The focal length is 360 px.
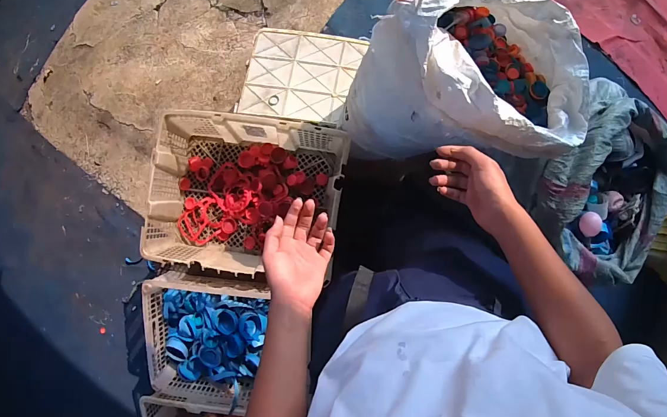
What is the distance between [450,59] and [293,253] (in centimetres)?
37.5

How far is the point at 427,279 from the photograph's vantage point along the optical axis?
487 millimetres

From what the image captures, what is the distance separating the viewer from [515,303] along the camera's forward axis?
0.41m

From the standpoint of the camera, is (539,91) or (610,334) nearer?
(610,334)

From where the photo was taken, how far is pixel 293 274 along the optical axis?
50.8 cm

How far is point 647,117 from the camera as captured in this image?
64.2 cm

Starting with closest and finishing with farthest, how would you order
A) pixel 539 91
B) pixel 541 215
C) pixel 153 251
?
pixel 539 91
pixel 541 215
pixel 153 251

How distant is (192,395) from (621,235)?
4.087ft

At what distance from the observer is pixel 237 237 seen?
37.38 inches

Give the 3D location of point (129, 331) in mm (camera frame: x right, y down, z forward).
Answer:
(-977, 518, 1421)

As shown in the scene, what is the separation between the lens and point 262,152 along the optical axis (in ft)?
3.07

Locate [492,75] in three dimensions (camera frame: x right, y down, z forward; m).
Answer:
(0.323, -0.292, 0.684)

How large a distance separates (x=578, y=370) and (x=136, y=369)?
1.79 meters

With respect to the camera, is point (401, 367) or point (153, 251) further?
point (153, 251)

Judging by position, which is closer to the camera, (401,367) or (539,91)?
(401,367)

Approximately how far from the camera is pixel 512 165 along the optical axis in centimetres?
83.9

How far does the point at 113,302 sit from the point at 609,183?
194.8cm

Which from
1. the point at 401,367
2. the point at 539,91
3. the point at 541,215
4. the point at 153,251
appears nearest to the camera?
the point at 401,367

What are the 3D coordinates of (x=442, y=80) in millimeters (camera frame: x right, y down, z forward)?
(157, -198, 511)

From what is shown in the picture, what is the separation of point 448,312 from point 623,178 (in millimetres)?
813

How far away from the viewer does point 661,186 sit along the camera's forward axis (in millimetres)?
704

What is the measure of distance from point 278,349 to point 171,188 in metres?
0.62

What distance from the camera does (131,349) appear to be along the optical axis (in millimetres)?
1428
